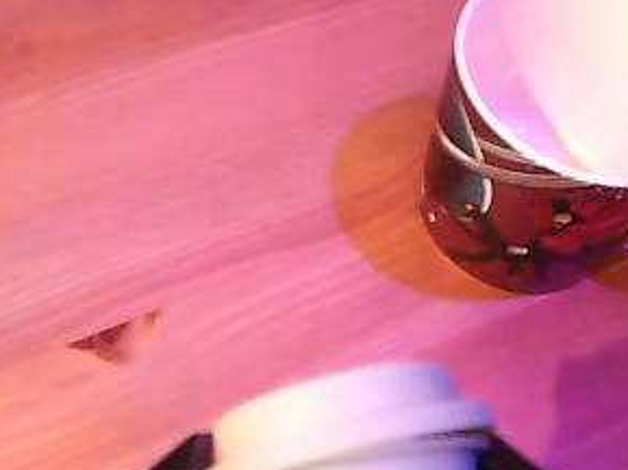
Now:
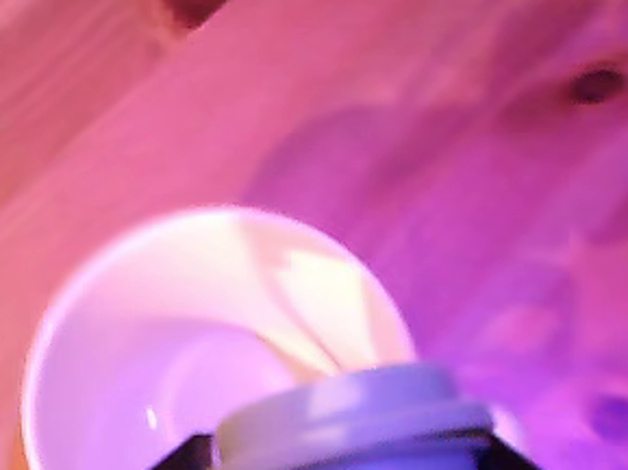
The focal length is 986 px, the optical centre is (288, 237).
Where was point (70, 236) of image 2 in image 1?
[427, 29]
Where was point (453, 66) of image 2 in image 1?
out of view
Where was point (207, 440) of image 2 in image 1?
on the gripper
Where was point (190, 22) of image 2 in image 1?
out of view
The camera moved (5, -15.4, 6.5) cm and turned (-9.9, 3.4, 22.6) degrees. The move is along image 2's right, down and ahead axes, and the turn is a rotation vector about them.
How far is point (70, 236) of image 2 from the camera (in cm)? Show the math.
Same point in image 1: (427, 29)
Lens distortion: small
Without the rotation = (427, 29) rotated by (9.9, -3.4, -22.6) degrees = (246, -181)
Shift in y = -181 - 236 = -417 px
Pixels from centre = -181 - 237 = -418 px
Depth = (focal length · move down - pixels from centre · move ahead) / shift = (986 · (-15.4) - (-418) · 6.5) / (-417) = (-15184.4 - (-2717)) / (-417) = -12467.4 / (-417) = 29.9 cm
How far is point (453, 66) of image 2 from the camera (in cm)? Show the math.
Same point in image 1: out of view, so can't triangulate
Depth ≈ 31.9 cm
